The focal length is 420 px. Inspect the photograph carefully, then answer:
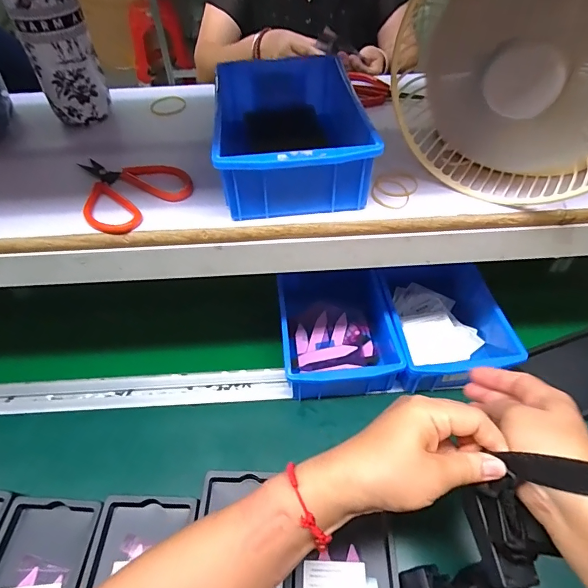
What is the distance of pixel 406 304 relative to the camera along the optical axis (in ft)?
1.91

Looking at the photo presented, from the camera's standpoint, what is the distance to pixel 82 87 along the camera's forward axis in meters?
0.45

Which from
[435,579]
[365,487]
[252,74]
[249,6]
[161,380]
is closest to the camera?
[365,487]

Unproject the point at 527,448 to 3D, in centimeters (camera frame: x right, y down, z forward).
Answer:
(15.6, 10.3, 27.7)

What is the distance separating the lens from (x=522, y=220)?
36.5 centimetres

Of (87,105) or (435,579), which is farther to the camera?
(87,105)

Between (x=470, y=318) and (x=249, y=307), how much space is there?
19.69 inches

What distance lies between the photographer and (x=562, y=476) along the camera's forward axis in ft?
0.86

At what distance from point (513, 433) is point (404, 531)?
0.22 m

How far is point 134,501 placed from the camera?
411 millimetres

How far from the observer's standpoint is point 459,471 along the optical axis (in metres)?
0.28

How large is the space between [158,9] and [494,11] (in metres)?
2.39

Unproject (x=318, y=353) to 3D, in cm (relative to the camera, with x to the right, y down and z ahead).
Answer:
(3.1, 7.4, 51.7)

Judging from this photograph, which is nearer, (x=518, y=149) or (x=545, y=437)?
(x=545, y=437)

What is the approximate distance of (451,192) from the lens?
1.243 ft

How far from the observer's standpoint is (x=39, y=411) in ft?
1.63

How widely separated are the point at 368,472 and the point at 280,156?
229 mm

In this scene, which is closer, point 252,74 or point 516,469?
point 516,469

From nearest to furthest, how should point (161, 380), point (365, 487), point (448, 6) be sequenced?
point (365, 487), point (448, 6), point (161, 380)

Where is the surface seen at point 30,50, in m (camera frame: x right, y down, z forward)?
(-0.259, -0.240, 0.409)

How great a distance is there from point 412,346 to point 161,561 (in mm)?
356

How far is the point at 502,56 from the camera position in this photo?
29.8 centimetres

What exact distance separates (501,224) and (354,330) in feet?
0.74
